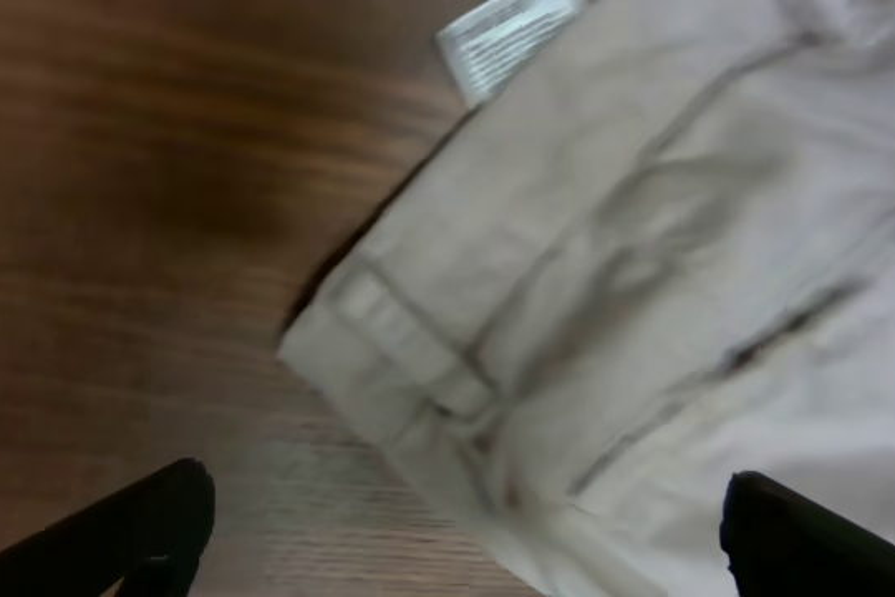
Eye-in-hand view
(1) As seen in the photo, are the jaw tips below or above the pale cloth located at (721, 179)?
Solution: below
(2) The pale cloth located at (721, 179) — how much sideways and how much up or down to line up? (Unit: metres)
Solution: right by 0.076 m, up by 0.034 m
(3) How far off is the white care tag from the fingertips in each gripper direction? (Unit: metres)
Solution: right by 0.006 m, up by 0.072 m, forward by 0.086 m
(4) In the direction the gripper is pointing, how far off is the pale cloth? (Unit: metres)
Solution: about 0.091 m
